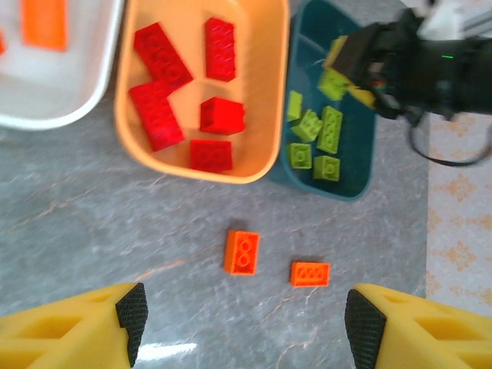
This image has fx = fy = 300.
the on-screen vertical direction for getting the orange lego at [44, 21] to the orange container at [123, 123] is down
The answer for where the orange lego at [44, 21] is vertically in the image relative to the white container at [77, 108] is up.
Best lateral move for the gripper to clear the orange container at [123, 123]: right.
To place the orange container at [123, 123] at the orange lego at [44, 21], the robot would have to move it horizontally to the left in the image.
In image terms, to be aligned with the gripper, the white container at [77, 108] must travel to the right.
